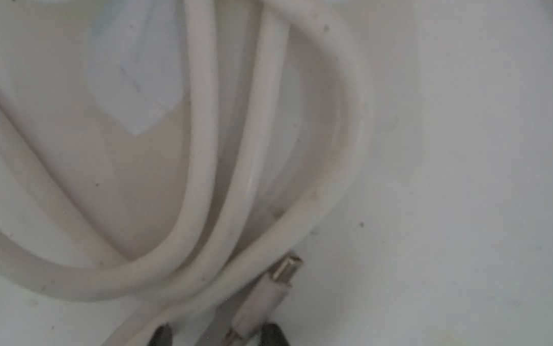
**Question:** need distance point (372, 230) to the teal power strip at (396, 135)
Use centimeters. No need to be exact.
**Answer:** This image doesn't seem to have a teal power strip in it.

